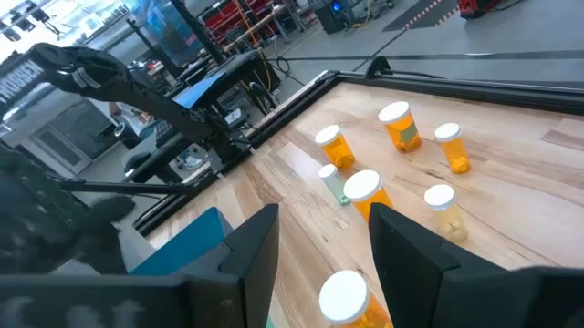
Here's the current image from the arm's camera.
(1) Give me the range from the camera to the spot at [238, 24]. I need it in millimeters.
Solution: 5169 mm
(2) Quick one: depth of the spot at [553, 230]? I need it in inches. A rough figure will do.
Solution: 10 in
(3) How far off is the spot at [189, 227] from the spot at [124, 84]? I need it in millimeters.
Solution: 280 mm
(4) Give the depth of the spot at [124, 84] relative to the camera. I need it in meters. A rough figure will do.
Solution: 0.52 m
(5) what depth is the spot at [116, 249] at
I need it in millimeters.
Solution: 339 mm
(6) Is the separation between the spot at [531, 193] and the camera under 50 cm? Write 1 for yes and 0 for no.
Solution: 1
